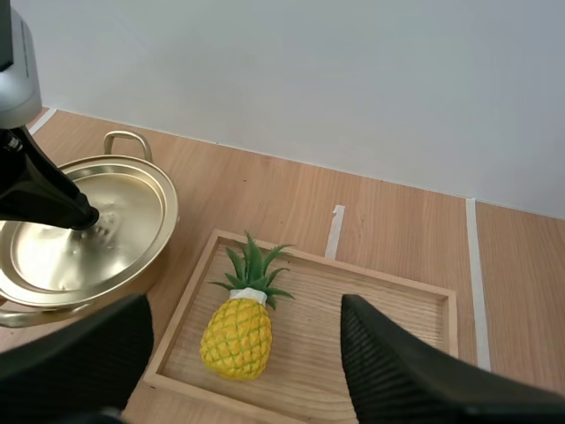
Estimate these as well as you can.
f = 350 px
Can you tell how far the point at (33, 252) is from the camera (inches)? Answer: It's roughly 11.8 in from the lens.
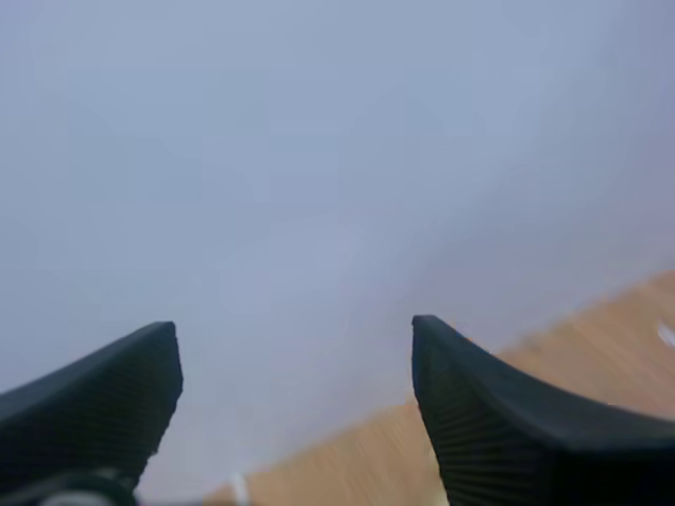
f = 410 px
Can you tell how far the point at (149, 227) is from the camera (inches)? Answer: It's roughly 9.7 in from the lens.
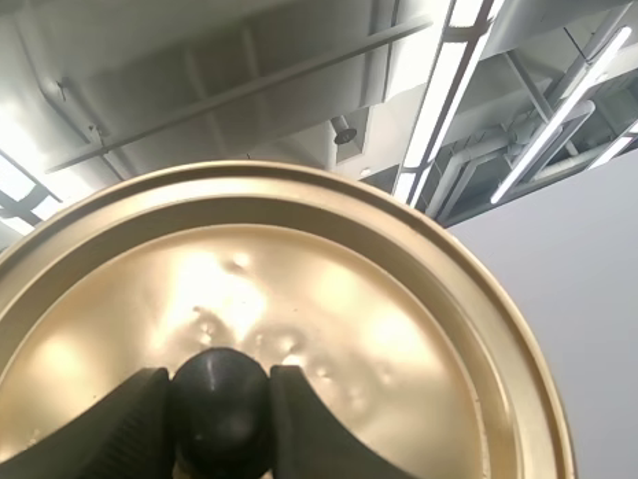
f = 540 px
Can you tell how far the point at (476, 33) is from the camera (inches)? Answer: It's roughly 81.8 in from the lens.
